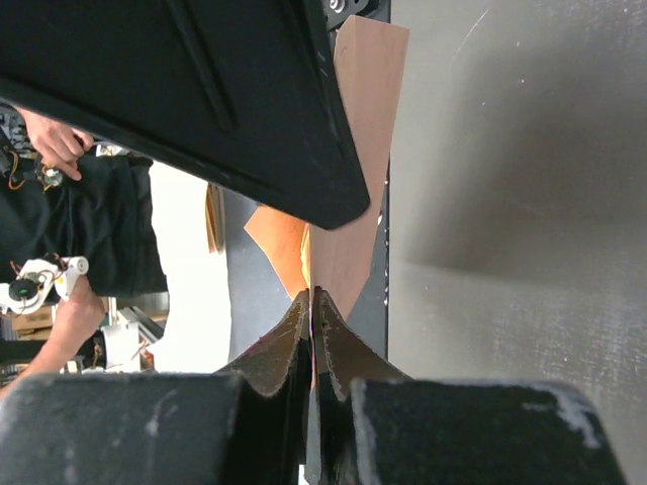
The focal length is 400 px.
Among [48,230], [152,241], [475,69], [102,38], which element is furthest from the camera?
[152,241]

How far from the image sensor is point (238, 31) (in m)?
0.08

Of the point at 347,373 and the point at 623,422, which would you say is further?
the point at 623,422

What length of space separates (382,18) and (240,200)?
27.9cm

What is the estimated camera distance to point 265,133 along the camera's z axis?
0.10m

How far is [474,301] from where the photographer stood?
25.1 cm

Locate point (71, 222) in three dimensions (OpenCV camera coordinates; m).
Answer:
(-0.550, -0.050, 0.856)

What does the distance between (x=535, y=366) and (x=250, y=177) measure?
0.20 m

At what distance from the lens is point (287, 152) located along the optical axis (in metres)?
0.10

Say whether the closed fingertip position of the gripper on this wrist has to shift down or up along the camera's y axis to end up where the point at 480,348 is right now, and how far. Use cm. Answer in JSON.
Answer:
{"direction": "down", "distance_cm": 4.4}

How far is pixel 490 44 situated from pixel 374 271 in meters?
0.17

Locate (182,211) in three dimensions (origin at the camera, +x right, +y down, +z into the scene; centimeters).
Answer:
(-20.3, -4.9, 57.1)

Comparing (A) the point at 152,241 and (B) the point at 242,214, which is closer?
(B) the point at 242,214

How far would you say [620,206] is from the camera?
0.608 ft

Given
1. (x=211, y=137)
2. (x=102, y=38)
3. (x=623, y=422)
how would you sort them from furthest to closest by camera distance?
(x=623, y=422), (x=211, y=137), (x=102, y=38)

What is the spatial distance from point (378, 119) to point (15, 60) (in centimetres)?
12.3

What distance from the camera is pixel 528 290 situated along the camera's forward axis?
8.77 inches

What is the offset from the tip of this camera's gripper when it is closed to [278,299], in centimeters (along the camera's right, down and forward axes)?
(-4.6, 4.0, 29.2)

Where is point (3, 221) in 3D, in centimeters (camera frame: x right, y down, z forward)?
(-65.5, -4.9, 80.1)

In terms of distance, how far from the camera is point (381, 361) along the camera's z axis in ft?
0.30

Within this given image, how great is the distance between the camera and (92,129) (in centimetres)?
7.9

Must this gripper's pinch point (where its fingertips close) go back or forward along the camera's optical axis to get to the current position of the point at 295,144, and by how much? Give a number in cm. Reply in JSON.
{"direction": "back", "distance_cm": 4.6}

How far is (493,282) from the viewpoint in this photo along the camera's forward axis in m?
0.24

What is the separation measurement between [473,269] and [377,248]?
8.5 cm

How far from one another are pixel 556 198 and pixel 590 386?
0.10 meters

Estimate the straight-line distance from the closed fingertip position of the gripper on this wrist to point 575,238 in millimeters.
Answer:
145
